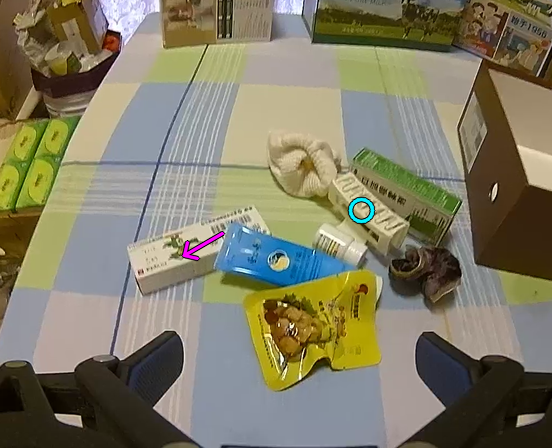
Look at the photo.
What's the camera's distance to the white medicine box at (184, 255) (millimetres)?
339 mm.
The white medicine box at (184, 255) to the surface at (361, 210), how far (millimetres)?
162 mm.
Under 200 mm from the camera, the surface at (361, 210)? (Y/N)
N.
